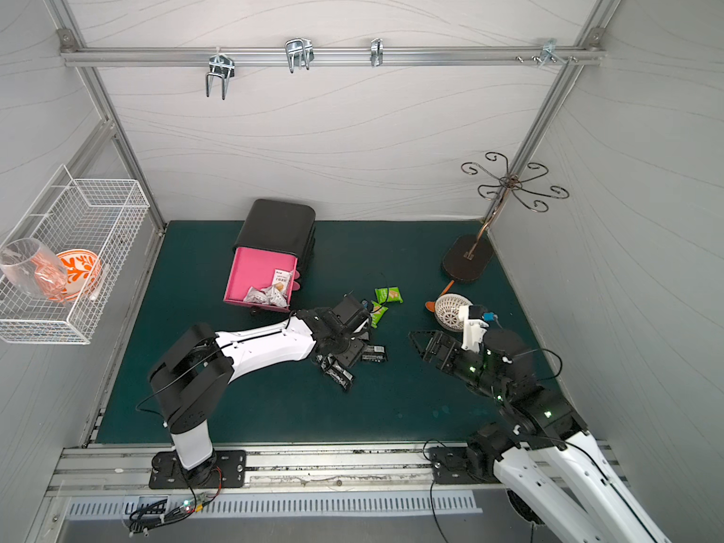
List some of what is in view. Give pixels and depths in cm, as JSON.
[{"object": "black mug tree stand", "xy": [468, 258], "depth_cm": 112.3}, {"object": "orange spoon", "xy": [430, 306], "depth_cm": 100.6}]
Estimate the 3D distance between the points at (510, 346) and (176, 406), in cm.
50.3
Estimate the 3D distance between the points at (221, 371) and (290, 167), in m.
0.798
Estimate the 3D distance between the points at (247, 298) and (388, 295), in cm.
41.5
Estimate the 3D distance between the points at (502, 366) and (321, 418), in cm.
45.5
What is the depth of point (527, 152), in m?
1.032
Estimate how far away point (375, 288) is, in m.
1.052
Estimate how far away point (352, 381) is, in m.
0.868
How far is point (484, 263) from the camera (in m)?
1.104
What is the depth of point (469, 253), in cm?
111.5
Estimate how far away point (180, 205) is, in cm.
122.4
